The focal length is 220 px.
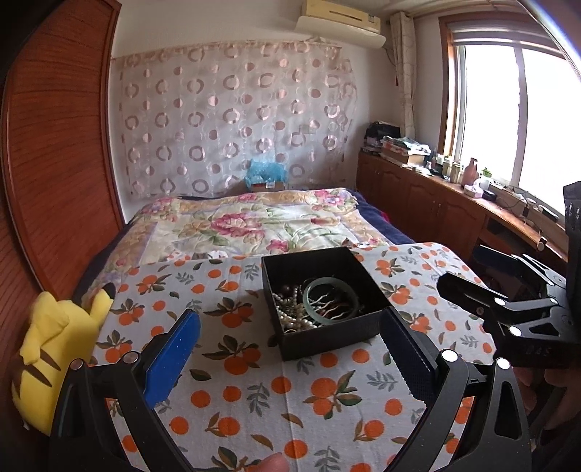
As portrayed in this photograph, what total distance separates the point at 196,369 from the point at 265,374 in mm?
79

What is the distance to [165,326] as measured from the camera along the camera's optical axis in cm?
25.0

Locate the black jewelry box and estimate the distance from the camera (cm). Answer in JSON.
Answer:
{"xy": [323, 301], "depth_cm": 28.0}

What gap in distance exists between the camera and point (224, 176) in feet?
6.439

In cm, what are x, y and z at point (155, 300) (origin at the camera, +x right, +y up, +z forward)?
(-20.3, -8.0, 28.7)

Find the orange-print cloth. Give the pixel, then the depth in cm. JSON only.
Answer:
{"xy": [254, 392], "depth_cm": 19.3}

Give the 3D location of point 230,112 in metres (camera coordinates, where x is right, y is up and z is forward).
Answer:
(-0.527, 1.186, 1.659)

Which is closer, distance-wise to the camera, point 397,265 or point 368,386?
point 368,386

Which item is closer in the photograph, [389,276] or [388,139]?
[389,276]

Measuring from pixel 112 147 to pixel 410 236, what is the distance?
2.772m

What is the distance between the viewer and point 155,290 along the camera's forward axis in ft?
0.998

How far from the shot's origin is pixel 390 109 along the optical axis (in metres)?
1.894

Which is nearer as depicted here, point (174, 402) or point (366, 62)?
point (174, 402)

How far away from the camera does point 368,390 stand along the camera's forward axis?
0.635 ft

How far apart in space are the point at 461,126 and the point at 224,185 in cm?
230.2

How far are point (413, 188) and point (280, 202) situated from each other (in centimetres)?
103.1

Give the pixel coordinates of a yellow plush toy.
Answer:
(55, 349)

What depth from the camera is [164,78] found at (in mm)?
1297

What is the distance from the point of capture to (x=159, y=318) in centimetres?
26.0

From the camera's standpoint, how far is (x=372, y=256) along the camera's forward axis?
40.1 centimetres
